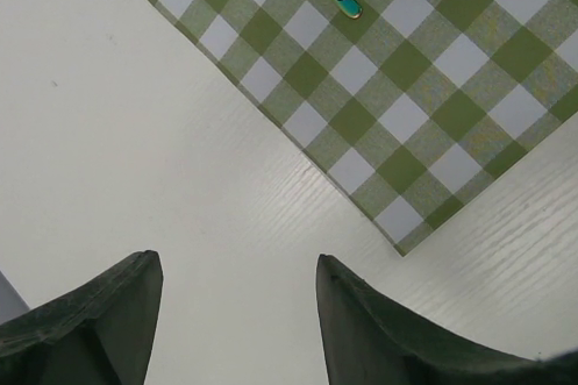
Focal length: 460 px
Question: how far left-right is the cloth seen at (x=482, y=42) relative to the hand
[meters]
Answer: right 0.149

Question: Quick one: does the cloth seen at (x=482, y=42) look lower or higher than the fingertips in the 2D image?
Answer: higher

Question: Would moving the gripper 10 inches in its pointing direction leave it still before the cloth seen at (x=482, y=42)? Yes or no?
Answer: no

